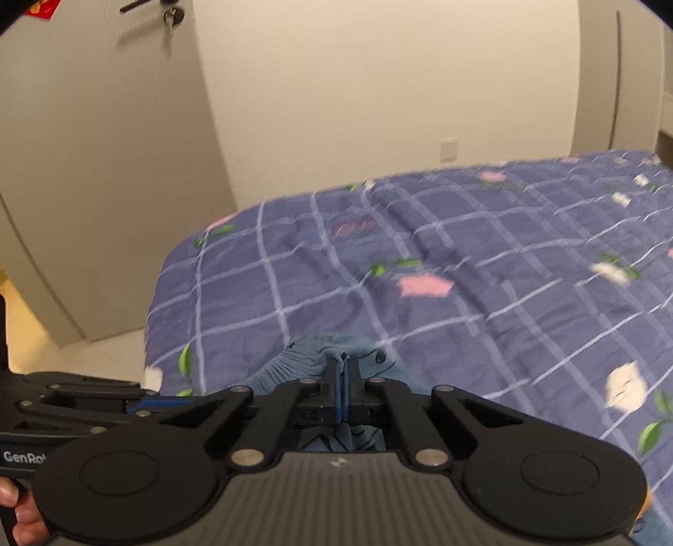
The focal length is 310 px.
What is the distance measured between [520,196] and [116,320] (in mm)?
1284

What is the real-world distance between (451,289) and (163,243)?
2.947 ft

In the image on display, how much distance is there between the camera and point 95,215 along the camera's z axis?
29.13 inches

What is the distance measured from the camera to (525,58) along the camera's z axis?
1019 mm

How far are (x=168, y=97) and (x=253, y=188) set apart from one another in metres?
0.568

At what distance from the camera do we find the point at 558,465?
4.2 cm

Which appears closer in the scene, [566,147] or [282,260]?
[282,260]

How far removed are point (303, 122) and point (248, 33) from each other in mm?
411

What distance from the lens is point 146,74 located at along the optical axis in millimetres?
567

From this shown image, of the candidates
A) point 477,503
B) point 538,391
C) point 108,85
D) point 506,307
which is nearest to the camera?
point 477,503

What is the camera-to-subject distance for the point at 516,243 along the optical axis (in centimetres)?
28.6

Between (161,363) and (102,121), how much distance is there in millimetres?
781

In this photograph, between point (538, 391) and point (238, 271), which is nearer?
point (538, 391)

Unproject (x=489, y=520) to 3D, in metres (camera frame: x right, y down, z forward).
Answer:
(0.025, 0.040, 0.035)

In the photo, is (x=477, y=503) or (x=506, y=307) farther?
(x=506, y=307)

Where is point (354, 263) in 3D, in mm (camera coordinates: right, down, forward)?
(16, -9, 284)

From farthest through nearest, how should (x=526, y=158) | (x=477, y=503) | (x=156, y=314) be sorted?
(x=526, y=158), (x=156, y=314), (x=477, y=503)

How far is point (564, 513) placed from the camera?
0.030 m

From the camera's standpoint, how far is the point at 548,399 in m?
0.161

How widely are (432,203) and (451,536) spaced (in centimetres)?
35.2

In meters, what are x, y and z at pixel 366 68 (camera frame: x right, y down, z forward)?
(0.110, -0.763, 0.984)

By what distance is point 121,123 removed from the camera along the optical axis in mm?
620

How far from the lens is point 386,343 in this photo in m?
0.210
